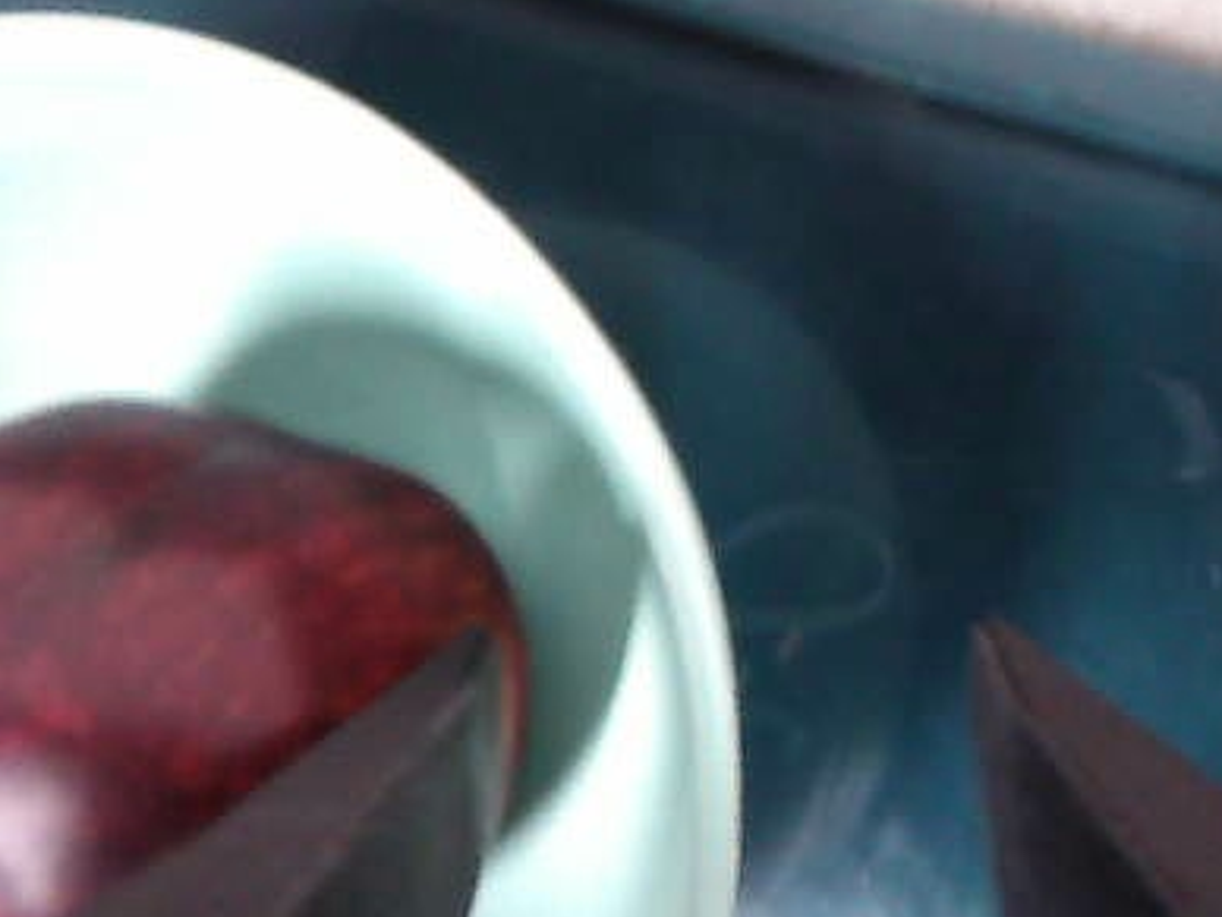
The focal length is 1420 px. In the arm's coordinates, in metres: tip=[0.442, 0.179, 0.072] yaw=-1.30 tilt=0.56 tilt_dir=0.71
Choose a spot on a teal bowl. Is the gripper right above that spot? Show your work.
Teal bowl: pixel (7, 247)
Going straight down, the gripper lands at: (739, 674)
Offset right in the picture ≈ -0.071 m
Offset up in the picture ≈ 0.039 m
Picture right, in the arm's axes = (cos(yaw), sin(yaw)) = (cos(-1.30), sin(-1.30)) = (0.267, -0.964)
Picture up, in the arm's axes = (-sin(yaw), cos(yaw)) = (0.964, 0.267)
Move = offset right * picture right + offset up * picture up = -0.071 * (0.267, -0.964) + 0.039 * (0.964, 0.267) = (0.019, 0.079) m
Goal = tip + move = (0.442, 0.179) + (0.019, 0.079) = (0.461, 0.258) m
Length of the move = sqrt(0.019^2 + 0.079^2) = 0.081 m
Lined up (within 0.02 m)? 0.081 >= 0.02, so no
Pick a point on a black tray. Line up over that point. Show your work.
Black tray: pixel (1210, 527)
Going straight down, the gripper lands at: (739, 674)
Offset right in the picture ≈ 0.041 m
Offset up in the picture ≈ 0.013 m
Picture right, in the arm's axes = (cos(yaw), sin(yaw)) = (cos(-1.30), sin(-1.30)) = (0.267, -0.964)
Picture up, in the arm's axes = (-sin(yaw), cos(yaw)) = (0.964, 0.267)
Move = offset right * picture right + offset up * picture up = 0.041 * (0.267, -0.964) + 0.013 * (0.964, 0.267) = (0.023, -0.036) m
Goal = tip + move = (0.442, 0.179) + (0.023, -0.036) = (0.465, 0.143) m
Length of the move = sqrt(0.023^2 + (-0.036)^2) = 0.043 m
Lined up already (within 0.02 m)? 0.043 >= 0.02, so no
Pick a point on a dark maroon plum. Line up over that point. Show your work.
Dark maroon plum: pixel (108, 688)
Going straight down, the gripper lands at: (739, 674)
Offset right in the picture ≈ -0.041 m
Offset up in the picture ≈ 0.001 m
Picture right, in the arm's axes = (cos(yaw), sin(yaw)) = (cos(-1.30), sin(-1.30)) = (0.267, -0.964)
Picture up, in the arm's axes = (-sin(yaw), cos(yaw)) = (0.964, 0.267)
Move = offset right * picture right + offset up * picture up = -0.041 * (0.267, -0.964) + 0.001 * (0.964, 0.267) = (-0.010, 0.040) m
Goal = tip + move = (0.442, 0.179) + (-0.010, 0.040) = (0.432, 0.219) m
Length of the move = sqrt((-0.010)^2 + 0.040^2) = 0.041 m
Lined up already (within 0.02 m)? 0.041 >= 0.02, so no
